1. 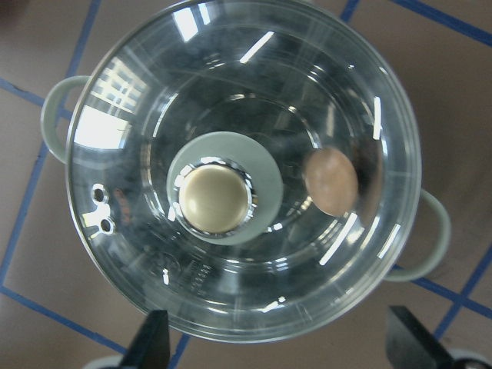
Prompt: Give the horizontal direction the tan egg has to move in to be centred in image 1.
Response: Left

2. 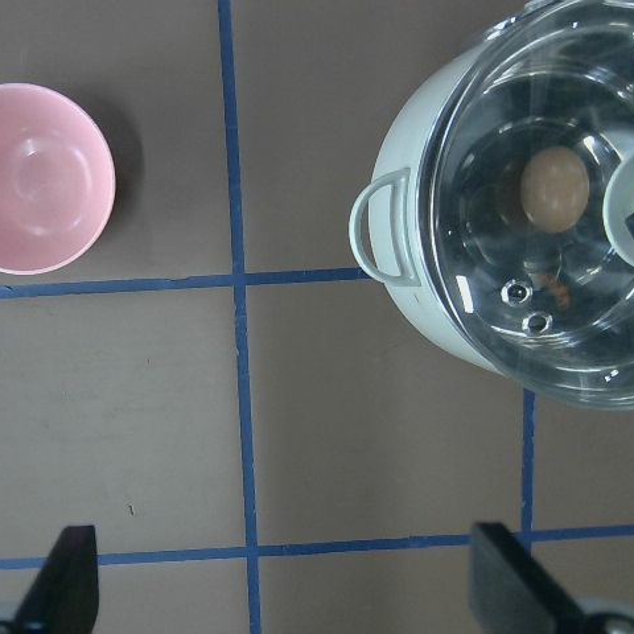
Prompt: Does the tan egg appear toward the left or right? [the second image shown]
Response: Right

